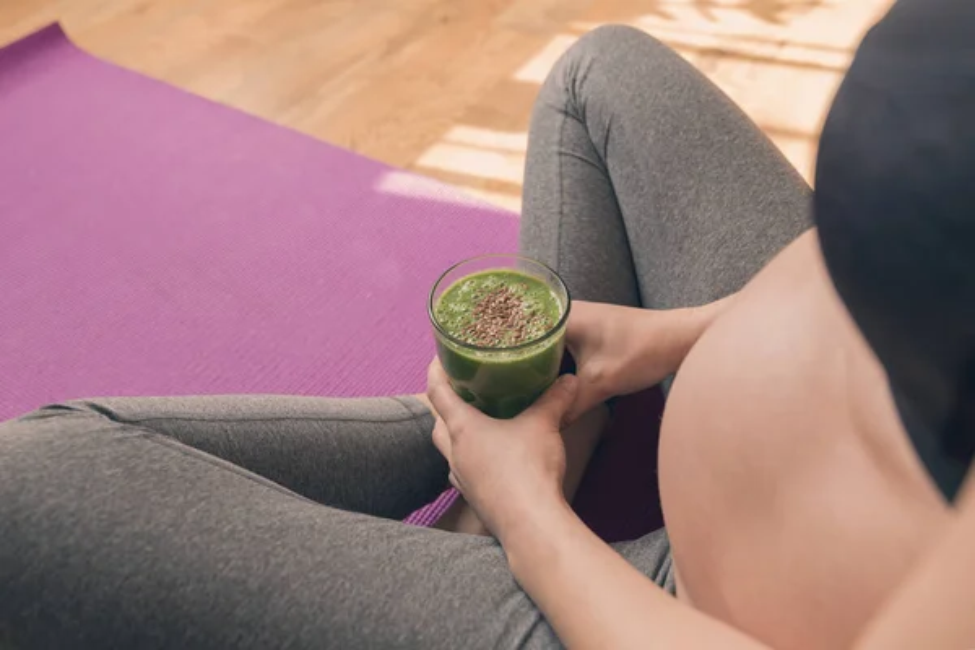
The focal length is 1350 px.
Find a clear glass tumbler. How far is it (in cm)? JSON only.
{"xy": [502, 364], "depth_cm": 73.9}
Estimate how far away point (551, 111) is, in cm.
94.4
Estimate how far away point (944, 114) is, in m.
0.580
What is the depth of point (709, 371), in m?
0.714
